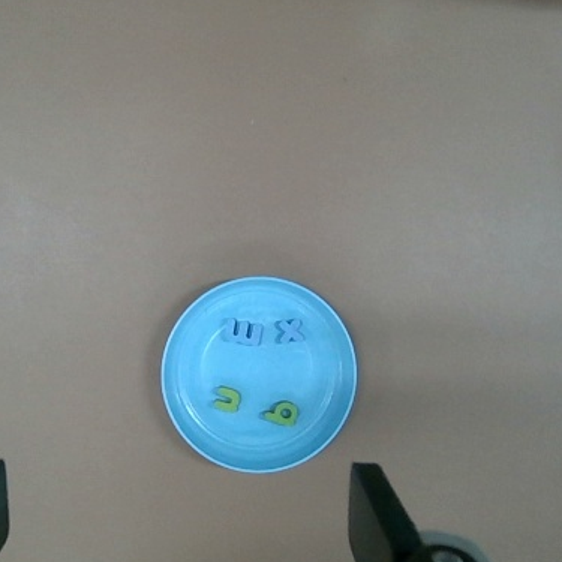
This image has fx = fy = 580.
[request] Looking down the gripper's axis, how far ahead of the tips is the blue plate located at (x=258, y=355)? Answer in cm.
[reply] 44.2 centimetres
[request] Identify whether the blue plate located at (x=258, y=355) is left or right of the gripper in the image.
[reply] Right
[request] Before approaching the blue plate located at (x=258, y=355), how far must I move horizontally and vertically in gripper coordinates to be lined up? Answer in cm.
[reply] 5.5 centimetres right, 6.0 centimetres down
